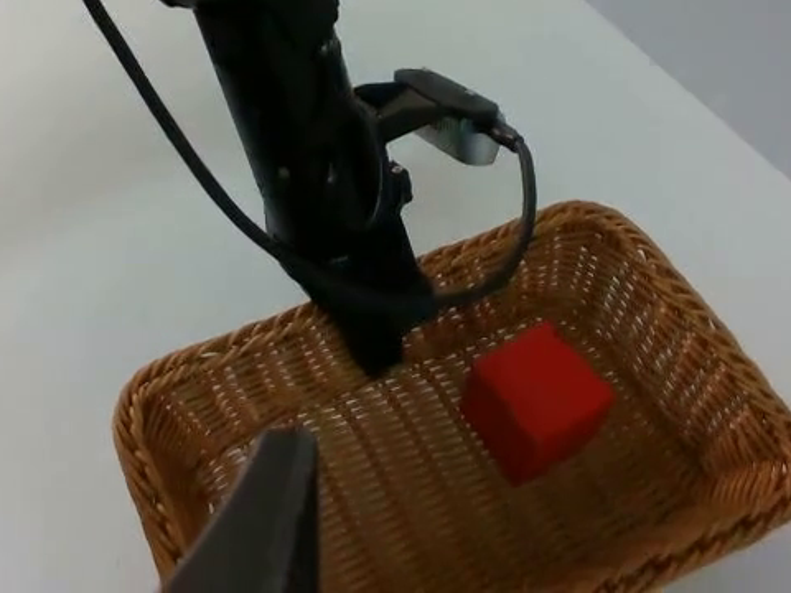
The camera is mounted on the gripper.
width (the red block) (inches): 3
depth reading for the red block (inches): 19
